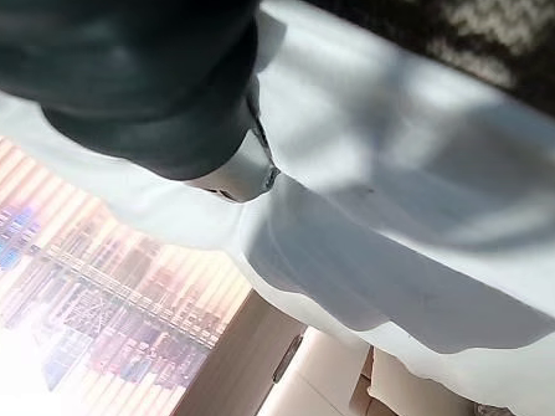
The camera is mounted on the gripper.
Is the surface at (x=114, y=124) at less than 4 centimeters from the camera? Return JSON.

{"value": false}

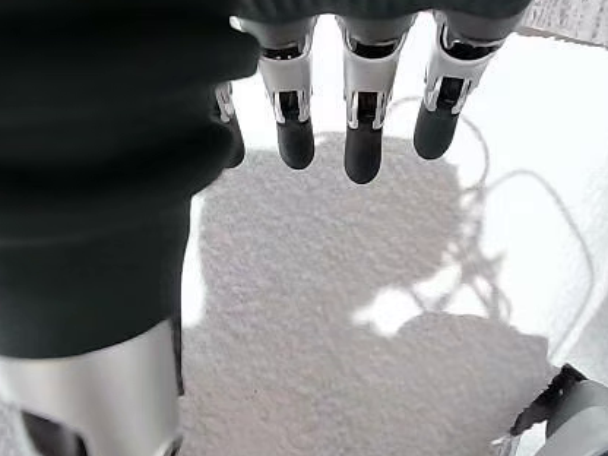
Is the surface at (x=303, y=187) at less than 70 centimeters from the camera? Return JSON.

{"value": true}

